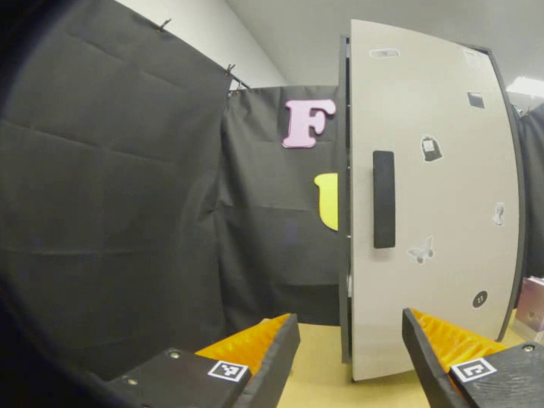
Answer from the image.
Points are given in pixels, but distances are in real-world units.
Prompt: Length of the straight line joining the spot at x=191, y=252 and the spot at x=197, y=216?
Response: 0.201m

Prompt: Quick one: depth of the spot at x=294, y=267?
Response: 1.097m

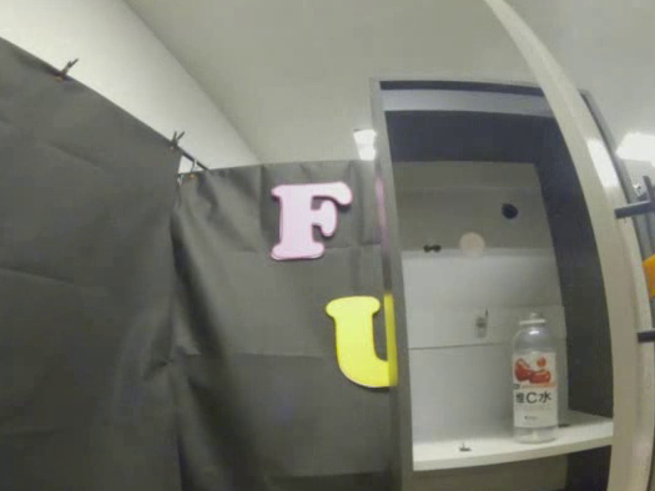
Prompt: Length of the straight line joining the spot at x=260, y=436 and the spot at x=82, y=465?
Response: 0.515m

Prompt: Quick one: depth of the spot at x=260, y=436?
Response: 0.999m

